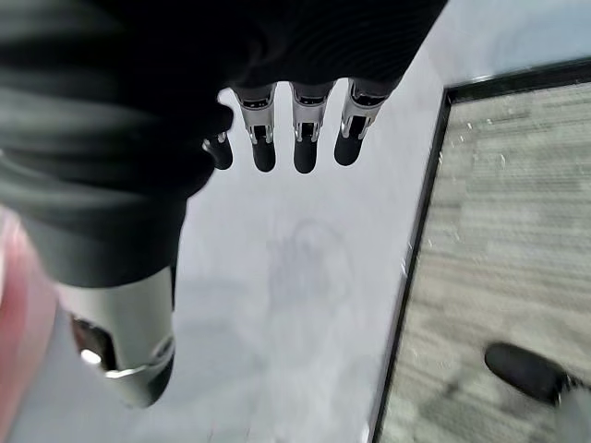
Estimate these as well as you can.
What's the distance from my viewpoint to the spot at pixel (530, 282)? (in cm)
54.6 cm
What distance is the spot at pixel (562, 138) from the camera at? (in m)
0.553 m
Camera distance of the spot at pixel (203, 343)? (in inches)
13.5 in
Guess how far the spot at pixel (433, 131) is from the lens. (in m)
0.642 m
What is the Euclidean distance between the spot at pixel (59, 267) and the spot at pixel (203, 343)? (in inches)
12.1 in
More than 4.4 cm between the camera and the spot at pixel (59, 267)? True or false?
true
